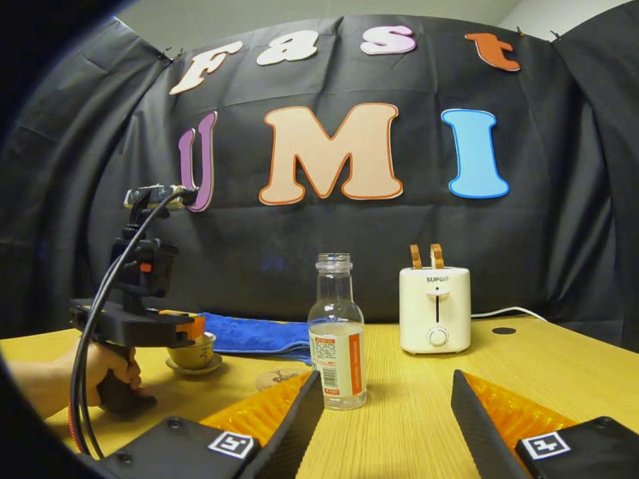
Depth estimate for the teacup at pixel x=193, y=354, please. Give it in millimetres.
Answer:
Around 340 millimeters.
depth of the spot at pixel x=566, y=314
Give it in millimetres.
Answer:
Around 521 millimeters.
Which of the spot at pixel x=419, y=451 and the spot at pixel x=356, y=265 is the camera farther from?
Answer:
The spot at pixel x=356, y=265.
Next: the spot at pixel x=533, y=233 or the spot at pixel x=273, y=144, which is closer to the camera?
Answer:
The spot at pixel x=533, y=233.
